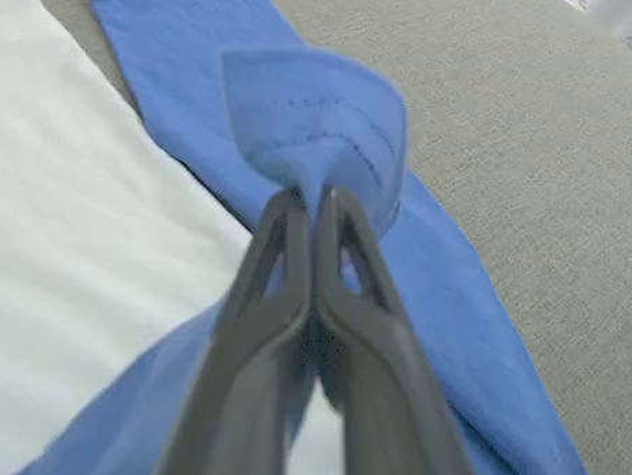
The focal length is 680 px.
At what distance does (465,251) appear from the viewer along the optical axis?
1.015 feet

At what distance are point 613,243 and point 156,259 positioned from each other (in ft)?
0.81

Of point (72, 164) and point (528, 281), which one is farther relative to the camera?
point (528, 281)

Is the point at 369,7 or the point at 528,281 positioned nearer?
the point at 528,281

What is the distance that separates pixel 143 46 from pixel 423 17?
20.1cm

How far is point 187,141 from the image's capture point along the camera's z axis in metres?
0.30

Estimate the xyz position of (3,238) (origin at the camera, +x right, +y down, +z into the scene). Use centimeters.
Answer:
(-11.6, 0.0, 24.6)

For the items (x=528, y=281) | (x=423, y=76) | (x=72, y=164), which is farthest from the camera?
(x=423, y=76)

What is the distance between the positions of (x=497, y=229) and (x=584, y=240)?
54mm

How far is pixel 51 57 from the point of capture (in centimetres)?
31.5

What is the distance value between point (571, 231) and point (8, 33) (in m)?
0.31

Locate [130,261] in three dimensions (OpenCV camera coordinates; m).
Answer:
(-0.071, 0.009, 0.259)

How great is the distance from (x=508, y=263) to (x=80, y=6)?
26.3 centimetres

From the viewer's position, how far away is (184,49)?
34.9 cm

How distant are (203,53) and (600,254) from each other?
0.23m

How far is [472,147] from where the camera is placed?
0.38 meters

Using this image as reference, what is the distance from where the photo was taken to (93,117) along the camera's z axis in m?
0.30

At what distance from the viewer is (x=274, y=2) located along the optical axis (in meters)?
0.41

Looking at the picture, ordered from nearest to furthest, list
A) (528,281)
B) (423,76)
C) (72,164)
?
(72,164) < (528,281) < (423,76)

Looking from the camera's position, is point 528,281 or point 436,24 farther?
point 436,24

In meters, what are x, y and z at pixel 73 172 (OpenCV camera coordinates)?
(-0.100, -0.027, 0.276)

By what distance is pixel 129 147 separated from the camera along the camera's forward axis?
0.29 m

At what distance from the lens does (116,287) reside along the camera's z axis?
251 millimetres
